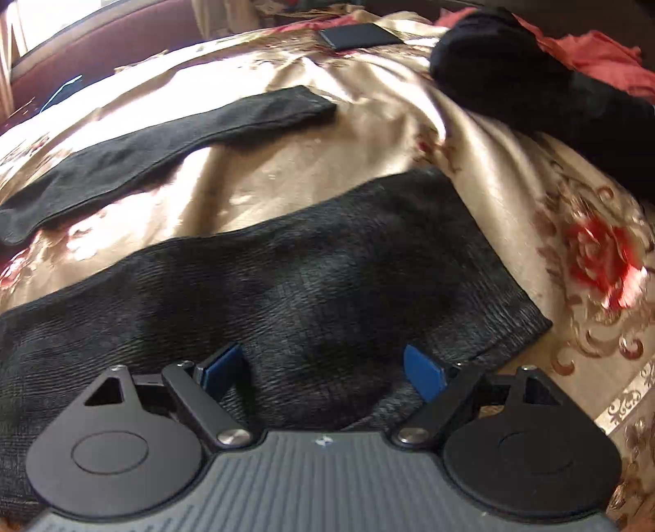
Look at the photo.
Query: Which is closest to the camera between the point at (150, 123) and the point at (88, 242)?
Result: The point at (88, 242).
Query: Please tell me the depth of the point at (241, 75) as seen from the camera. Answer in mm. A rough figure will do. Write numbers in words.
Result: Three hundred ninety-three millimetres.
Query: how far away is the point at (132, 116) from the camera in this shot
Answer in mm. A rough figure will do. Write numbers in words.
Result: Three hundred sixty-one millimetres.
Query: Which sits closer to the camera, the point at (578, 201) or the point at (324, 452), in this frame?
Result: The point at (324, 452).
Query: The point at (110, 285) is how far from the camera, in mm? A rough figure will do. Write numbers in words.
Result: One hundred sixty-five millimetres.
